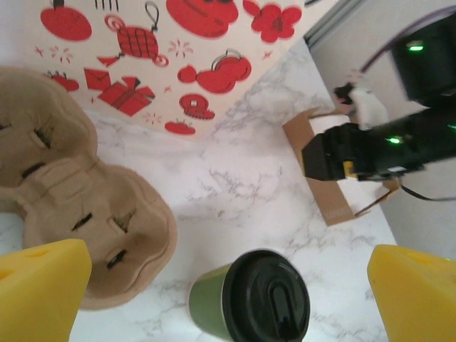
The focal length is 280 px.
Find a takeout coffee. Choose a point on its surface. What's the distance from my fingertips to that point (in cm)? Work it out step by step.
Where the fingertips would meet: pixel (229, 256), depth: about 9.5 cm
Takeout coffee: pixel (260, 301), depth: about 22.4 cm
Ahead = object depth - fingertip depth = 22.4 - 9.5 = 12.9 cm
Right of the fingertips: about 2.6 cm
Down from the fingertips: about 7.7 cm
Distance = sqrt(ahead^2 + right^2 + down^2) = sqrt(12.9^2 + 2.6^2 + 7.7^2) = 15.2 cm
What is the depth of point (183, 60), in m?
0.271
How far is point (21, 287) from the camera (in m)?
0.065
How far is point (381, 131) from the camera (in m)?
0.305
